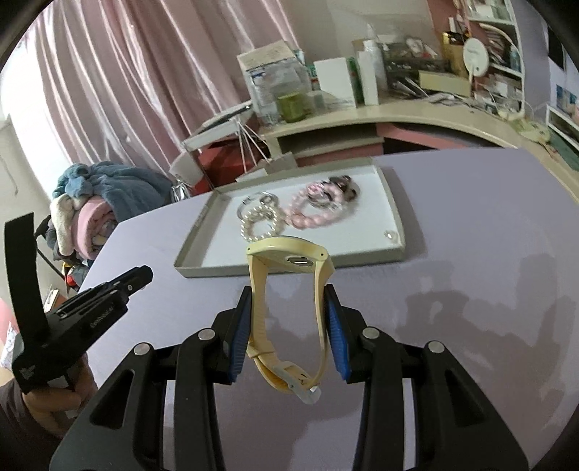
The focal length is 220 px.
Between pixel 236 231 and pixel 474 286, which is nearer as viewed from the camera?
pixel 474 286

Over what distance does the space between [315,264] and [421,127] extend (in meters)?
0.674

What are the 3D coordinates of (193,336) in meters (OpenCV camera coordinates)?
(-0.037, 0.038, 0.074)

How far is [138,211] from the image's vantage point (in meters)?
0.891

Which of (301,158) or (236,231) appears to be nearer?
(236,231)

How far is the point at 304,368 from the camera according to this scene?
0.571 ft

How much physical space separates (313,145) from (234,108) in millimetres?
421

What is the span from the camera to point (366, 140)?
2.152ft

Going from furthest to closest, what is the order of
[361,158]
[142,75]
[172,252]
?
1. [142,75]
2. [172,252]
3. [361,158]

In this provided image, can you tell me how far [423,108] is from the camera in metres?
0.538

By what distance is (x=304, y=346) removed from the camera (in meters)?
0.190

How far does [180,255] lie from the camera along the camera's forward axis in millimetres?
298

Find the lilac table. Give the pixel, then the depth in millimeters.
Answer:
[470, 290], 165 millimeters

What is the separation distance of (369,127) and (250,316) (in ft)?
2.499

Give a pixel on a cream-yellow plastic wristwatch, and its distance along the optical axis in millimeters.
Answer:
[288, 315], 218 millimeters

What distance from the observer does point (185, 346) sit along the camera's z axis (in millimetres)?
67

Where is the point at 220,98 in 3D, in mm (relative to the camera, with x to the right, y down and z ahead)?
(-310, -617, 834)

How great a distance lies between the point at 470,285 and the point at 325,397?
178 mm

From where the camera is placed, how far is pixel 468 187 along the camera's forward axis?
253mm
